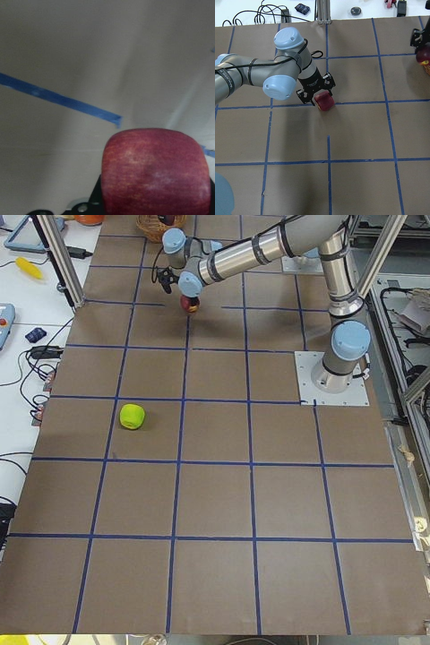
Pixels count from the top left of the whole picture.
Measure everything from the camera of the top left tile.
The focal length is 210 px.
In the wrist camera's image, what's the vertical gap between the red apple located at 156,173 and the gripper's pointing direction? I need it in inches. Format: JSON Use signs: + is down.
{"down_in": -1}
